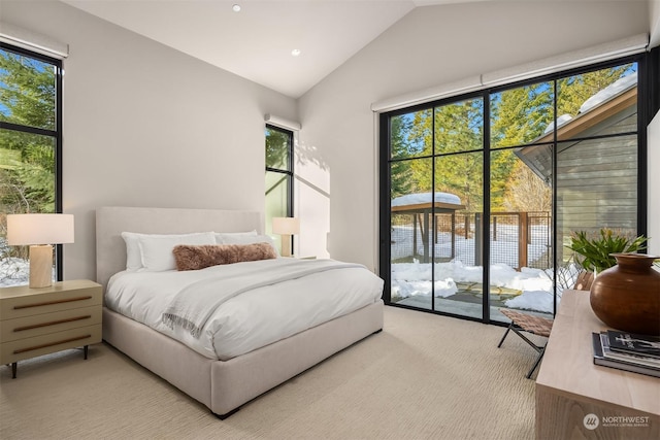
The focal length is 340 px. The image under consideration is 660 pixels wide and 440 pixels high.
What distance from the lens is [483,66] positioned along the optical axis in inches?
143

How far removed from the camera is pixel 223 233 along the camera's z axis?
409cm

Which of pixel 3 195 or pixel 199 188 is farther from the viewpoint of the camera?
pixel 199 188

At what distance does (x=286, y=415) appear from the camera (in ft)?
6.33

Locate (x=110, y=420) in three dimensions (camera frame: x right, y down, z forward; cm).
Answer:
(-122, 112, 187)

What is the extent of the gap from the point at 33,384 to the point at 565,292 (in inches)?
142

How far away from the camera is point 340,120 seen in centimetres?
482

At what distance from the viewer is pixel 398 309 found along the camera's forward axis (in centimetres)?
424

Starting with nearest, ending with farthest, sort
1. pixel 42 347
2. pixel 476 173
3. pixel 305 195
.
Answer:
pixel 42 347, pixel 476 173, pixel 305 195

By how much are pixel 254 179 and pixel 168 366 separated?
3.00 m

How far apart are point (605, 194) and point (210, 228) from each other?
405 centimetres

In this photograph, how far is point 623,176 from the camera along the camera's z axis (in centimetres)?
295

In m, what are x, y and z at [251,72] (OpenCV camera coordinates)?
(-1.06, -1.98, 4.54)

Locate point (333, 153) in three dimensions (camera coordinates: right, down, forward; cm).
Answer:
(5, -97, 490)

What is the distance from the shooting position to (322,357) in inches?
101

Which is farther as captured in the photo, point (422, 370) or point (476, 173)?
point (476, 173)

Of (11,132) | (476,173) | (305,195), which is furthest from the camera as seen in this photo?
(305,195)

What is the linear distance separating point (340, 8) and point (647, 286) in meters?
3.77

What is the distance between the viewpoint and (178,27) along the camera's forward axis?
11.8 ft

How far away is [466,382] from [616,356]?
51.9 inches

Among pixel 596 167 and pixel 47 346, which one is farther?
pixel 596 167

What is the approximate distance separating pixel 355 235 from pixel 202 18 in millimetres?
3092

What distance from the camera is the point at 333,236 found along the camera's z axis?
4.90 metres
